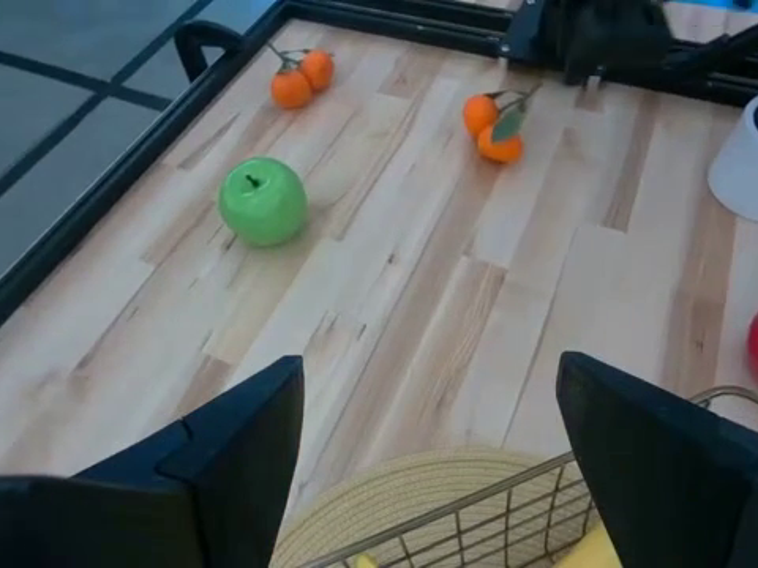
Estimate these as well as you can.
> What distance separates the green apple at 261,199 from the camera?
440 millimeters.
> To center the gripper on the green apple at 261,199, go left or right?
Left.
